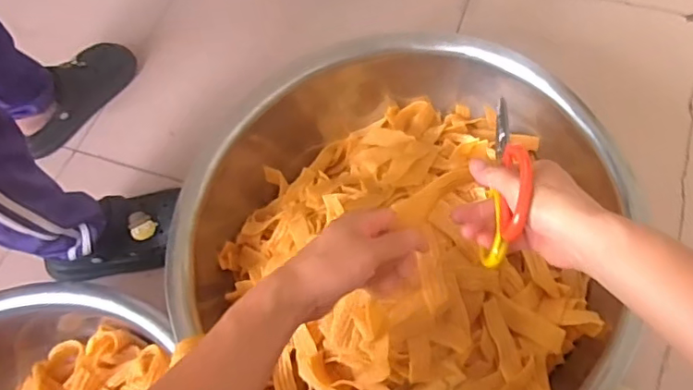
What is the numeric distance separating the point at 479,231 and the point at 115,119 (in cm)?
83.5

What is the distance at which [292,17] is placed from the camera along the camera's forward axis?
3.669ft

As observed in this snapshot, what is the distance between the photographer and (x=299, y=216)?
74.6 centimetres

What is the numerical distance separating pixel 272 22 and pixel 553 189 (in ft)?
2.769

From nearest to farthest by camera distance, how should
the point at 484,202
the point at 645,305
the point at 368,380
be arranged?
1. the point at 645,305
2. the point at 484,202
3. the point at 368,380

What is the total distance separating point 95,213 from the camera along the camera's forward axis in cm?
85.2

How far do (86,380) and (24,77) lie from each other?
0.518 metres

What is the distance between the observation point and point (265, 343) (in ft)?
1.312

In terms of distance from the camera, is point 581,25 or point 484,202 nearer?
point 484,202

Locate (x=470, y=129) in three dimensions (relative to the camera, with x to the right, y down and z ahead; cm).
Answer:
(20.7, -10.8, 88.0)

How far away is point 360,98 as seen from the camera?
97.0 centimetres

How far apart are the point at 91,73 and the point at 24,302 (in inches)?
18.75

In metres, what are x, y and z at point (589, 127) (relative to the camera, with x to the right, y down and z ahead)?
(0.336, -0.092, 0.714)

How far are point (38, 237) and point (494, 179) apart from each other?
0.640 meters

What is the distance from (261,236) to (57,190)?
0.283 m

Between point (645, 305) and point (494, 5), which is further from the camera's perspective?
point (494, 5)

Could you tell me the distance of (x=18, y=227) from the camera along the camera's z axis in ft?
2.479

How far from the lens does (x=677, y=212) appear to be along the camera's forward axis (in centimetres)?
80.9

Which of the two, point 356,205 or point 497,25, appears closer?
point 356,205

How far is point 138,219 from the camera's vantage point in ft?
2.948

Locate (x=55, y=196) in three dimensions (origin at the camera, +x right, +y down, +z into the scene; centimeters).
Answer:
(-39.3, 0.0, 80.5)

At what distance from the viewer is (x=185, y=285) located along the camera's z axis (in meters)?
0.736

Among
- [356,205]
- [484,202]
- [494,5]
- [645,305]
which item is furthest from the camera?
[494,5]
